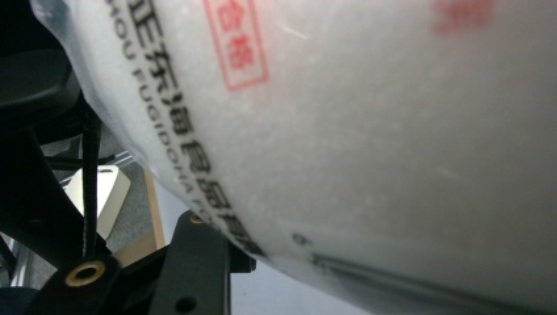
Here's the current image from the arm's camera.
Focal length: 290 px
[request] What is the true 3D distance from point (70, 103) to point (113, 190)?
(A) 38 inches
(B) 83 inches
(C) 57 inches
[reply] (A)
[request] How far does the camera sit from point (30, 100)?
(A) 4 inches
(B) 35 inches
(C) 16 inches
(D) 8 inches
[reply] (D)
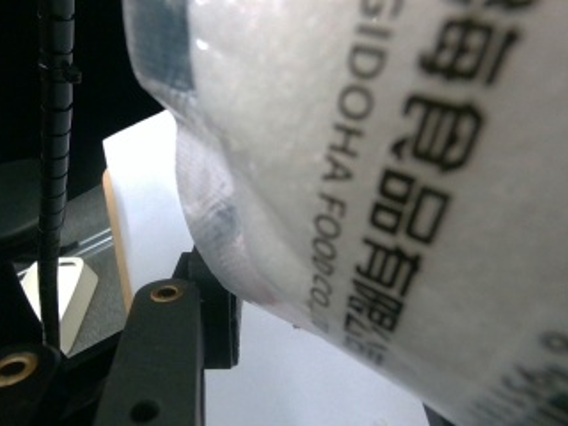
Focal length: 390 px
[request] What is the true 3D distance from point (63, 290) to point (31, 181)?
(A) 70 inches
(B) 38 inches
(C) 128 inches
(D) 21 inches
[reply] (B)
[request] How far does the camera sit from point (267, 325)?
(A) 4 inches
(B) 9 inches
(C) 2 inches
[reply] (B)
